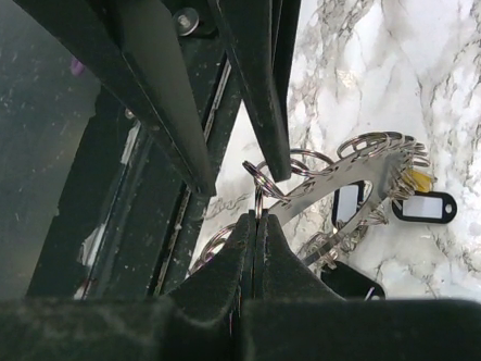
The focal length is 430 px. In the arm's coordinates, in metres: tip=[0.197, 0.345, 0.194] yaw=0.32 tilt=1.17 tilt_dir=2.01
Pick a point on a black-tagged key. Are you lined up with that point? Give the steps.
Black-tagged key: at (428, 208)
Spot straight below the gripper: (337, 259)
Gap right in the image ≈ 0.067 m
Gap up in the image ≈ 0.033 m
Image right, in the arm's axes = (cos(yaw), sin(yaw)) = (cos(0.32), sin(0.32)) = (0.949, 0.315)
Image up, in the arm's axes = (-sin(yaw), cos(yaw)) = (-0.315, 0.949)
Move = gap right · image right + gap up · image up = 0.067 · (0.949, 0.315) + 0.033 · (-0.315, 0.949) = (0.053, 0.052) m
Target = tip + move = (0.197, 0.345) + (0.053, 0.052) = (0.250, 0.397) m
Distance to move = √(0.053² + 0.052²) = 0.074 m
Lined up (within 0.02 m)? 0.074 ≥ 0.02, so no
